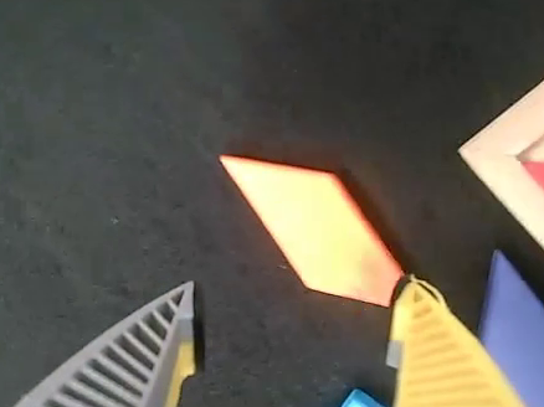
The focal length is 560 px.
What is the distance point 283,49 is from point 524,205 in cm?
7.3

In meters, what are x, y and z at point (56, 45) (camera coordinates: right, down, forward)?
(-0.064, -0.047, 0.164)

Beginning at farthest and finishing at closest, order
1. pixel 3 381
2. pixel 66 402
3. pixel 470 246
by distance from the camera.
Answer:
pixel 3 381 > pixel 470 246 > pixel 66 402

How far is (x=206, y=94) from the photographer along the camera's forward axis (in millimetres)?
158

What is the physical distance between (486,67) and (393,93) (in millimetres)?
23

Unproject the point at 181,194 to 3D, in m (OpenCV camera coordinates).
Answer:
(-0.026, -0.003, 0.163)

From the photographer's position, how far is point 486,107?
14.6cm

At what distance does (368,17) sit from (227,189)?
5.8cm

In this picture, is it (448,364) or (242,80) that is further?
(242,80)

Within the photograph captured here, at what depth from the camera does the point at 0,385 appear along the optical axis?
0.600ft

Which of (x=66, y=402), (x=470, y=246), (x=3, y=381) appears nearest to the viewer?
(x=66, y=402)

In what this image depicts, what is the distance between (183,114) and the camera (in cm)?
16.0

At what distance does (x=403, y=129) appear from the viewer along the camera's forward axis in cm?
15.0

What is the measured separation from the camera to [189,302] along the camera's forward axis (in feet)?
0.40

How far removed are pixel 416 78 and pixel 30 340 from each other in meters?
0.14

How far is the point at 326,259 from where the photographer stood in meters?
0.16

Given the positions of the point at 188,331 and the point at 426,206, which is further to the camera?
the point at 426,206

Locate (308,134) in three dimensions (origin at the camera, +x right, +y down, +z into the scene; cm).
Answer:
(1.0, -1.9, 15.5)

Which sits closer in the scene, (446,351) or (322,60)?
(446,351)

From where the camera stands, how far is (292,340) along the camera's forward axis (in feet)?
0.54

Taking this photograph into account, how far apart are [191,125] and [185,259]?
0.04 m

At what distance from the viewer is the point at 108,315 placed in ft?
0.56

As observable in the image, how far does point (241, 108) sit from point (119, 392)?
3.50 inches
